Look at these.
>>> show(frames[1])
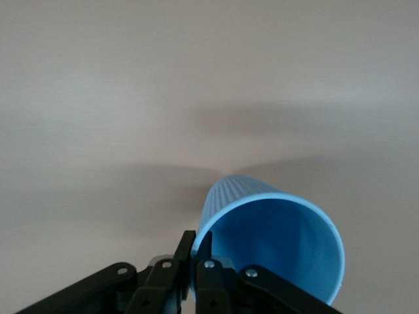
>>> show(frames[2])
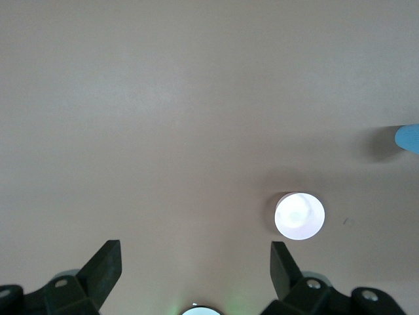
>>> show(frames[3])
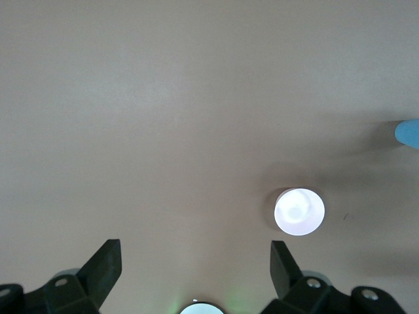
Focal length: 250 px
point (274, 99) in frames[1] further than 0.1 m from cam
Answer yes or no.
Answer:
yes
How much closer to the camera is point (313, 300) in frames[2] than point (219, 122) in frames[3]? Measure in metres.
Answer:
0.52 m
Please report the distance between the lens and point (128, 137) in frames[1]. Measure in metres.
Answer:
0.25 m
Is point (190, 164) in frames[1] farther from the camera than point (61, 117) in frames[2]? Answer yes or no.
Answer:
no
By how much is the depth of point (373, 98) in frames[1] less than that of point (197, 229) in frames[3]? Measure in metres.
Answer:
0.40 m
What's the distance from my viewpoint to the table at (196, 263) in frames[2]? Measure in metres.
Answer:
0.68 m
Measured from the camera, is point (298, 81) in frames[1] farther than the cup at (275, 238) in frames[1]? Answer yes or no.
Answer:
yes
